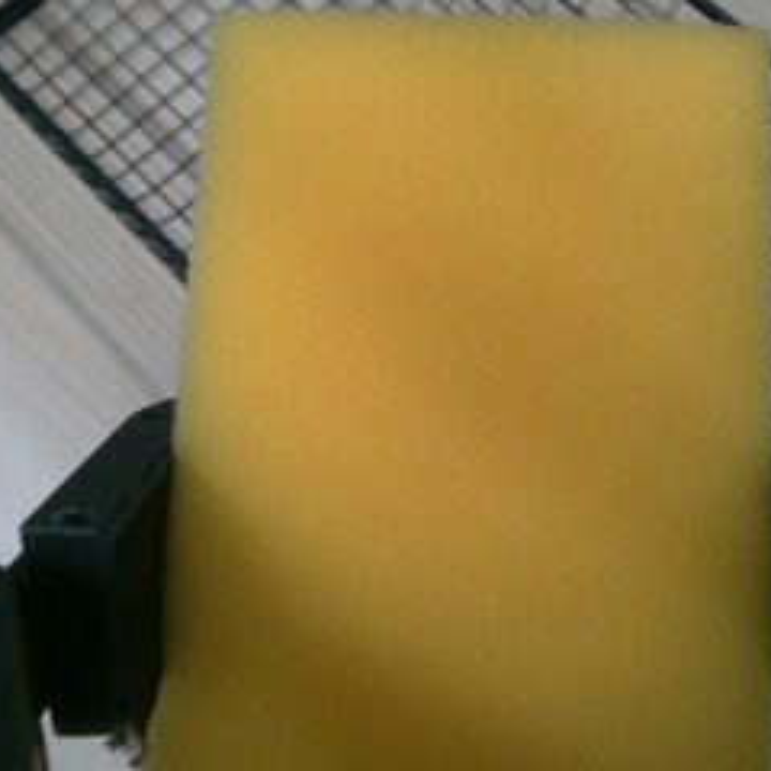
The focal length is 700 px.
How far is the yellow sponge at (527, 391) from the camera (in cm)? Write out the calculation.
True span ≈ 6.4 cm
Endpoints: (181, 391), (769, 391)
Span in pixels = 769 - 181 = 588 px
Distance from the camera = focal length * true span / span in pixels = 700 * 6.4 / 588 = 7.6 cm
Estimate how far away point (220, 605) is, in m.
0.075
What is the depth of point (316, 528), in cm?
7.5
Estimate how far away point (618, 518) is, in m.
0.074
